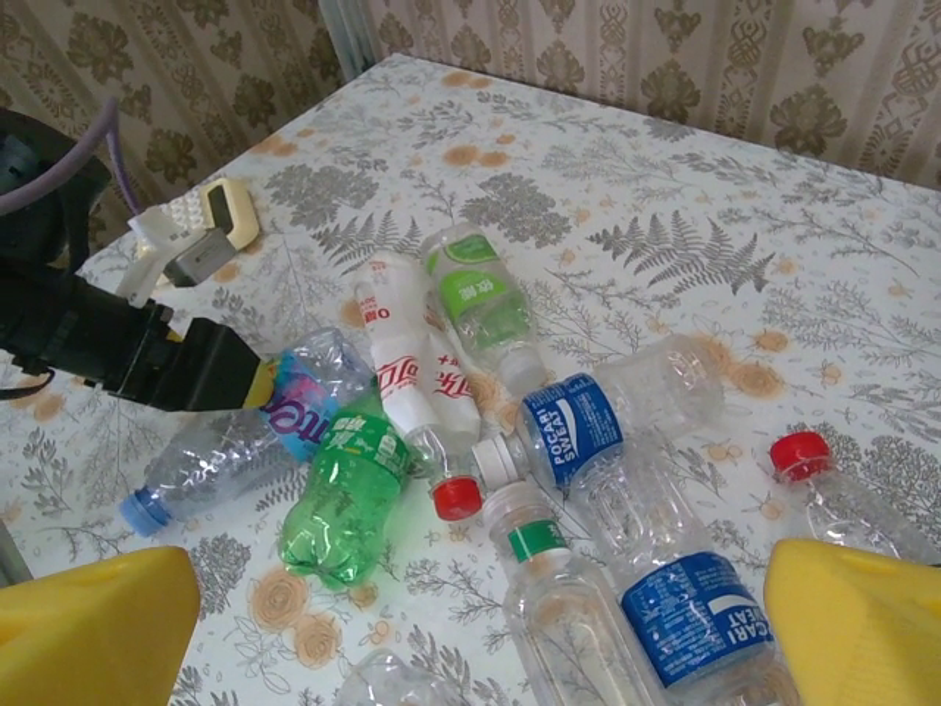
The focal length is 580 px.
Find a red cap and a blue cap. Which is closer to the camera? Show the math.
Red cap: pixel (799, 455), depth ≈ 33.4 cm
Blue cap: pixel (144, 514), depth ≈ 39.8 cm
Comparison: 33.4 < 39.8
Answer: red cap
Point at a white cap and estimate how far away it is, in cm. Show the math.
Location: (491, 452)
Edges: (485, 439), (506, 484)
Span in pixels = √((506 - 485)² + (484 - 439)²) = 50 px
Real span ≈ 3.1 cm
Distance from the camera = focal length × real span / span in pixels = 580 × 3.1 / 50 = 36.0 cm
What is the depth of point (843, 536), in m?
0.313
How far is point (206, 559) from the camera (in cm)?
40.3
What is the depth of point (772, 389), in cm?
40.5
